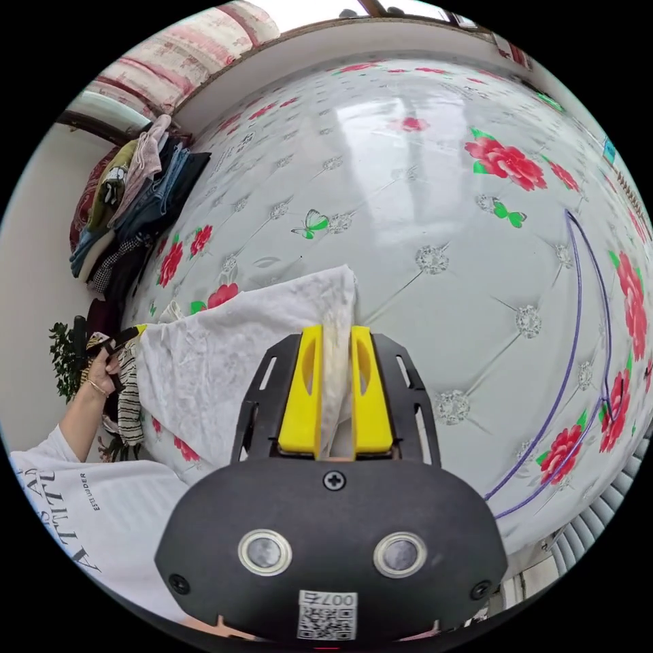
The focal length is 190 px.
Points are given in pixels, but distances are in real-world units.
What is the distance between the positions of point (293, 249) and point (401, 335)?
0.207 metres

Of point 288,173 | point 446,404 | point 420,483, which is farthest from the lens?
point 288,173

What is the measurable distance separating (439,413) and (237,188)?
2.161 ft

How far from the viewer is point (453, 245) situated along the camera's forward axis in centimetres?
19.6

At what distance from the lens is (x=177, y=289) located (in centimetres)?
42.8

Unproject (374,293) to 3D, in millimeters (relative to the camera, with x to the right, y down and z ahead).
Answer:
(57, -50, 226)

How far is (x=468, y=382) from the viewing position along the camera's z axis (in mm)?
173

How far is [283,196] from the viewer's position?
0.318 m

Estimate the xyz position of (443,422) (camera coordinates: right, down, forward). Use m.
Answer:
(0.129, 0.097, 0.176)

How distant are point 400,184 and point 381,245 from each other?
0.124 m

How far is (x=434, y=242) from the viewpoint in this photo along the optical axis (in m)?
0.206

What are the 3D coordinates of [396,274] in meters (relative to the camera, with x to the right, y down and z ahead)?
(0.085, -0.074, 0.219)

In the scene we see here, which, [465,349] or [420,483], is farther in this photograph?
[465,349]

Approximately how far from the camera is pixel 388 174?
241mm

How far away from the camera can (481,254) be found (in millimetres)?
181

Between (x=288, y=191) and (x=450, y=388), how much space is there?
1.402ft

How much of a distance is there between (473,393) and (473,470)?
0.321 feet

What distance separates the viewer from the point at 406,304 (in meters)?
0.210

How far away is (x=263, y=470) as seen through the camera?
0.047m

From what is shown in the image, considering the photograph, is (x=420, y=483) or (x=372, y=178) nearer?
(x=420, y=483)

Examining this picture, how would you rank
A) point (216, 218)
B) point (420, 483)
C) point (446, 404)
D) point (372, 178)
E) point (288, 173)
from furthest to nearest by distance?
point (216, 218) > point (288, 173) > point (372, 178) > point (446, 404) > point (420, 483)

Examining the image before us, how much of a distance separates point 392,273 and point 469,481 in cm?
27.7

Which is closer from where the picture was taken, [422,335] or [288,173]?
[422,335]
